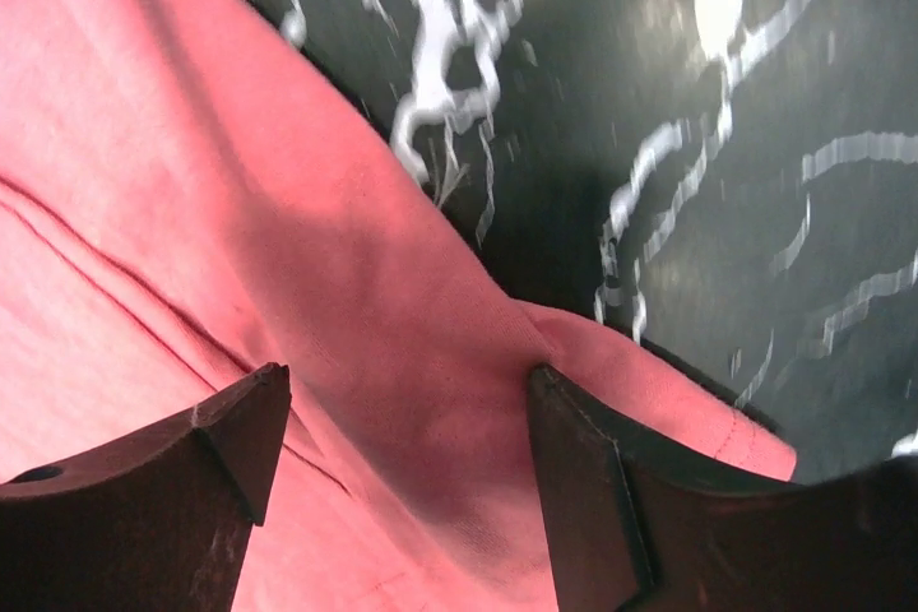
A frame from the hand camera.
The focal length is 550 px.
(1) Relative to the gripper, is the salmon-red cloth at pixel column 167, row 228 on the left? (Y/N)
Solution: Y
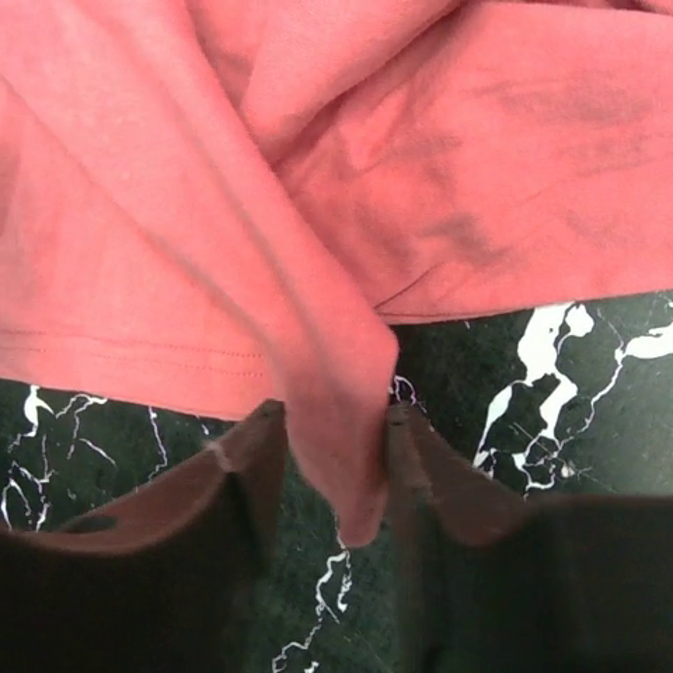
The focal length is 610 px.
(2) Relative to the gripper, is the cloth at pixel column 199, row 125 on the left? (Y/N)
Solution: Y
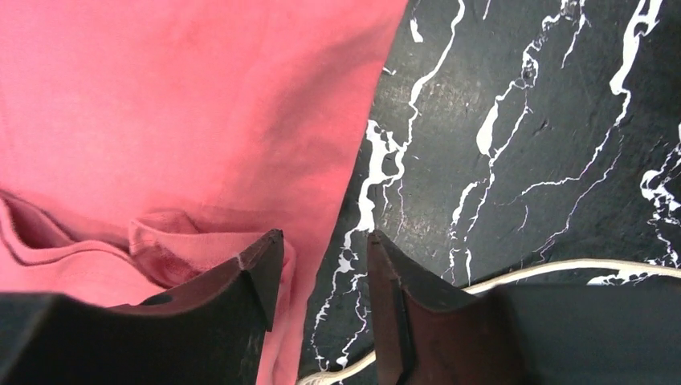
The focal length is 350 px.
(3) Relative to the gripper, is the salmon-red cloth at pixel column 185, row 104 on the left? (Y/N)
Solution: Y
